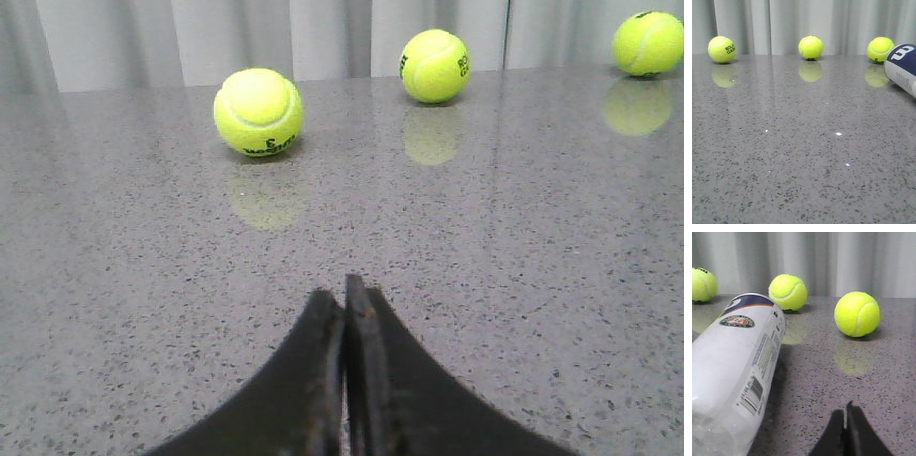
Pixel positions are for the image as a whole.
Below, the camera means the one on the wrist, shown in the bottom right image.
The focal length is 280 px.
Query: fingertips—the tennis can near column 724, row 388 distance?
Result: 9.7 centimetres
